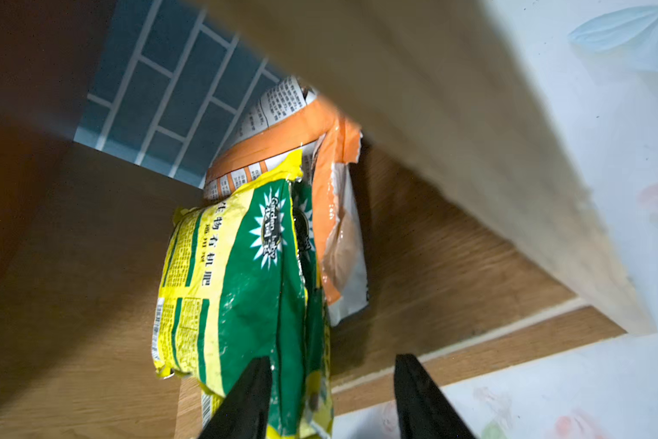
Measured sideways from the fingers, the position of the orange-white bag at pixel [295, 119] is 15mm left.
The orange-white bag has a depth from the camera of 147mm.
Pointing the TCP at the orange-white bag means moving it in the image up.
